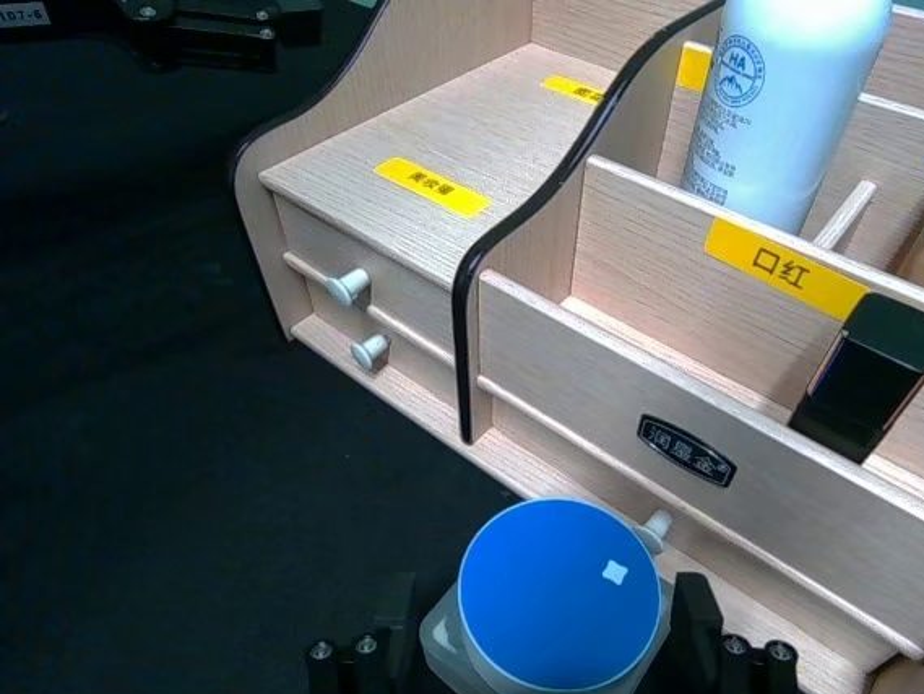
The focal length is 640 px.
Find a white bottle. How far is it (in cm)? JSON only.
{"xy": [791, 60], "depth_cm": 16.7}
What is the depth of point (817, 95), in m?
0.17
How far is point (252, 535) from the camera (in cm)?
23.4
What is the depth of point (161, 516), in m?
0.24
